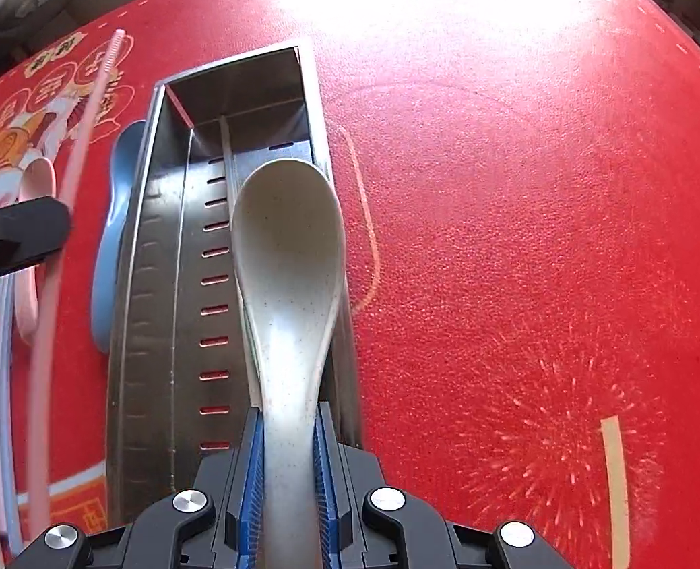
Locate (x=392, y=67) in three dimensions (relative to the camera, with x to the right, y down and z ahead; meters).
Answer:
(0.033, -0.144, 0.250)

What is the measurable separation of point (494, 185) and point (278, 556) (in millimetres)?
190

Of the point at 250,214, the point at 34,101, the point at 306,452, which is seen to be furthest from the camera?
the point at 34,101

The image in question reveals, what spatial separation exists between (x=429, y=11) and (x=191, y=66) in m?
0.195

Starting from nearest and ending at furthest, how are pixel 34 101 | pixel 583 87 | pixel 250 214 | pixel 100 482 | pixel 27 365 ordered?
pixel 250 214 < pixel 100 482 < pixel 27 365 < pixel 583 87 < pixel 34 101

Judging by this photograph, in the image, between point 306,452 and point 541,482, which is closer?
point 306,452

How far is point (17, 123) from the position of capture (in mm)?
312

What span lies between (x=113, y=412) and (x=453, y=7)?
1.181 ft

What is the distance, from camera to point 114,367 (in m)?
0.142

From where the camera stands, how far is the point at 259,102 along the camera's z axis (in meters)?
0.241

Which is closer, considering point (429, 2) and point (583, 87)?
point (583, 87)

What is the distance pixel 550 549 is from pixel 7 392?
0.274 m

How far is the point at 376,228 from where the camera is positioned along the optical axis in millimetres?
200

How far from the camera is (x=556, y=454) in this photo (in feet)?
0.483

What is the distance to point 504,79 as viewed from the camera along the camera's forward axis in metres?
0.237

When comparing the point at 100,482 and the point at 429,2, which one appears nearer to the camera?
the point at 100,482

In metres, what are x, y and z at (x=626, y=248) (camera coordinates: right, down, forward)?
(0.145, -0.022, 0.182)

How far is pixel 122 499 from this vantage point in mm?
122

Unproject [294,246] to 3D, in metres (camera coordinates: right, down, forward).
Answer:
(-0.017, -0.012, 0.130)

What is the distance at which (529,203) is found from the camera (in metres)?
0.197

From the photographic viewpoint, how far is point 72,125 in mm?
283

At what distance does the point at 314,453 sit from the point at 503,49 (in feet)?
0.944

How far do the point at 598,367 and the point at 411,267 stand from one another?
9.8 centimetres
